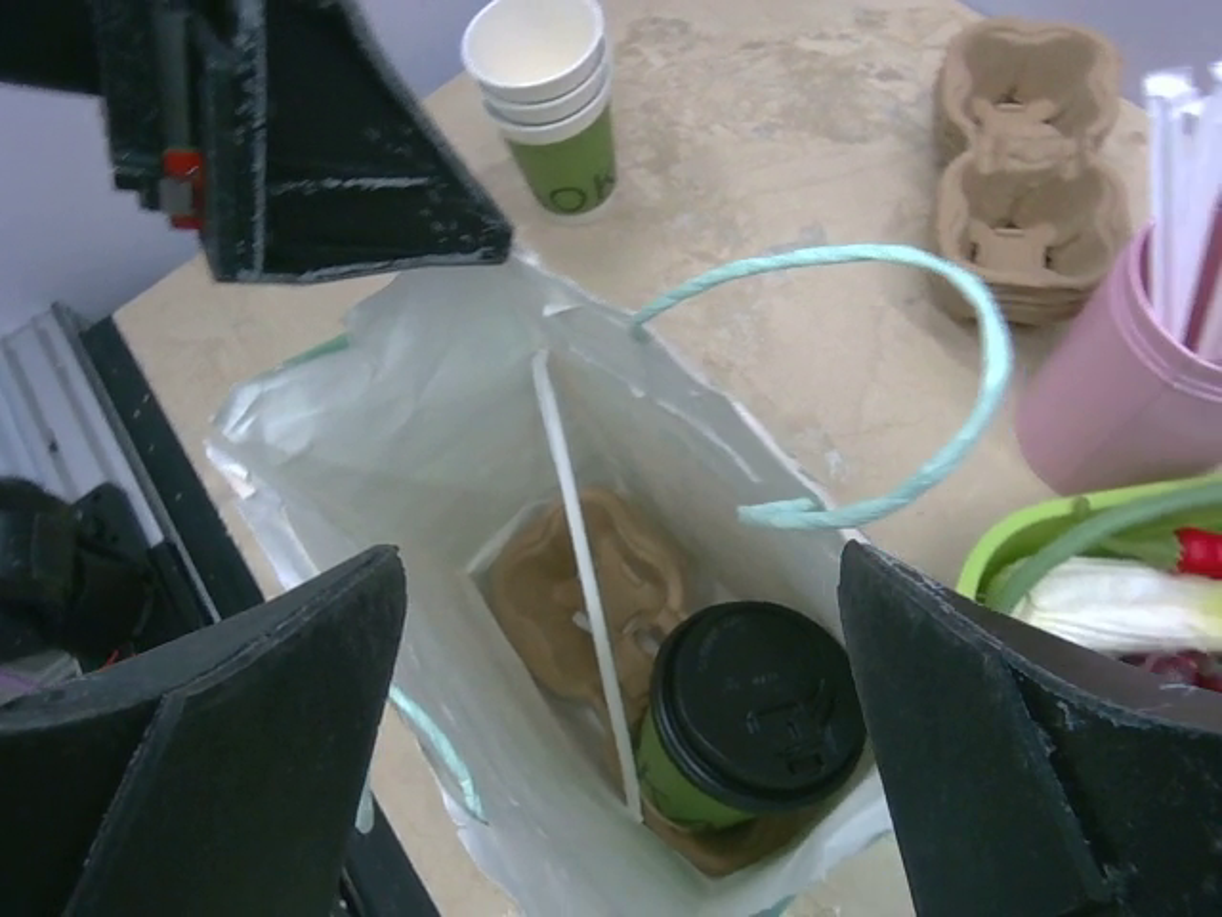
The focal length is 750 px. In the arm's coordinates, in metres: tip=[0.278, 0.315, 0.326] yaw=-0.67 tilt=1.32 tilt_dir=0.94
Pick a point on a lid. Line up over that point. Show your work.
Lid: at (757, 715)
Going straight down, the gripper lands at: (688, 693)
Error right in the picture ≈ 0.026 m
Error up in the picture ≈ -0.007 m
Picture right, in the arm's axes = (cos(yaw), sin(yaw)) = (cos(-0.67), sin(-0.67)) = (0.784, -0.621)
Picture up, in the arm's axes = (-sin(yaw), cos(yaw)) = (0.621, 0.784)
Move = error right × picture right + error up × picture up = 0.026 × (0.784, -0.621) + (-0.007) × (0.621, 0.784) = (0.016, -0.022) m
Goal = tip + move = (0.278, 0.315) + (0.016, -0.022) = (0.294, 0.293) m
Length of the move = √(0.016² + (-0.022)²) = 0.027 m
Lined up to begin with (within 0.02 m)? 0.027 ≥ 0.02, so no
